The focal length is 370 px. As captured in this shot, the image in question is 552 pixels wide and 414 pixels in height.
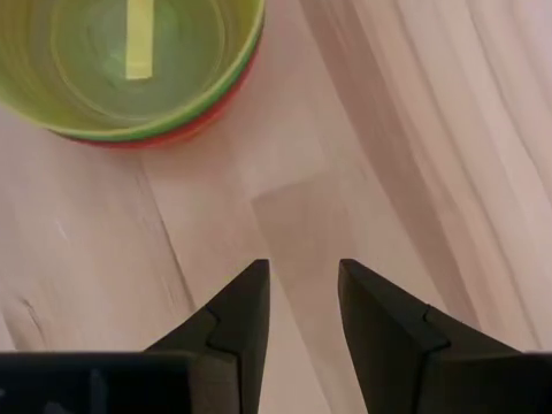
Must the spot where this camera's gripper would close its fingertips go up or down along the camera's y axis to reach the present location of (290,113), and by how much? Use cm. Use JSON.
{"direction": "up", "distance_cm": 7.0}

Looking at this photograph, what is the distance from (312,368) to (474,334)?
146 millimetres

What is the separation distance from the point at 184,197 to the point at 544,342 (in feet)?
0.700

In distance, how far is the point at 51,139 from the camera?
19.4 cm

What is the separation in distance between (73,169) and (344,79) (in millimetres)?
154

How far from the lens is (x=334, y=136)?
20.4 cm

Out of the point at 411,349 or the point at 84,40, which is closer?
the point at 411,349

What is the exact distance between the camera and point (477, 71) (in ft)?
0.697

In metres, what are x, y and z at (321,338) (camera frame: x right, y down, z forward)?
(0.024, 0.070, 0.196)

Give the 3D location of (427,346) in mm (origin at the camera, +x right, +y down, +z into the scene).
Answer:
(25, 23, 60)

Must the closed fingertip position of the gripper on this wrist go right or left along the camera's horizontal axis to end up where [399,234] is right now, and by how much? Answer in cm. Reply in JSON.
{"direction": "right", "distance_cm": 5.8}

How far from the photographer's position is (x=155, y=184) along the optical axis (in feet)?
0.643

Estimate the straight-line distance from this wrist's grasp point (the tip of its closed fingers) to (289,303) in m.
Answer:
0.093

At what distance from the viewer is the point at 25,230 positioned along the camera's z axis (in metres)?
0.190

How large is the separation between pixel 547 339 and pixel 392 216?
0.111 meters

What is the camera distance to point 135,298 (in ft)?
0.628

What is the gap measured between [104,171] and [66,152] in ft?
0.074

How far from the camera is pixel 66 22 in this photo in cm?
18.7

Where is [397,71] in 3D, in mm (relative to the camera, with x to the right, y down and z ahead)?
(68, -76, 209)

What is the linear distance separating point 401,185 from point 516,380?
17.3 cm

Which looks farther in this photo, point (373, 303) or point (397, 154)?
point (397, 154)

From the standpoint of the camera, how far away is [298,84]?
0.205 metres

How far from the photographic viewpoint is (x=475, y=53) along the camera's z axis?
0.699 ft

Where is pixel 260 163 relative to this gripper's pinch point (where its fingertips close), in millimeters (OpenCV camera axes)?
(-18, -43, 91)
